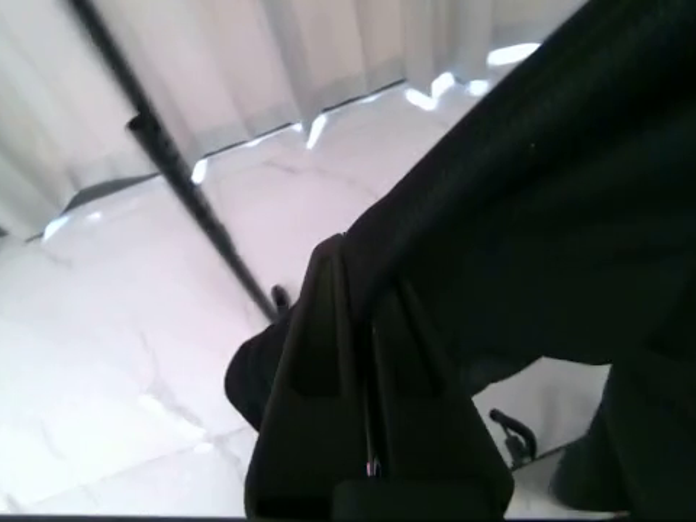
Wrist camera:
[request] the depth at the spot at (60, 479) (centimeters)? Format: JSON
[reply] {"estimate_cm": 103.8}
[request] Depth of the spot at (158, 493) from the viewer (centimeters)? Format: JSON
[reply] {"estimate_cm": 99.4}
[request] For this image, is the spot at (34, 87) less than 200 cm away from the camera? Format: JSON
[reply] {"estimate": true}
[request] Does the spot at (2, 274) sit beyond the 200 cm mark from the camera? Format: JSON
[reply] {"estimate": false}
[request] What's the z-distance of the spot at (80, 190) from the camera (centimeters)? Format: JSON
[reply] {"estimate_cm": 148.1}
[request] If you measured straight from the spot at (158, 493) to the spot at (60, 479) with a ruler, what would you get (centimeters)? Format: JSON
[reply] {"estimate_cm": 26.0}
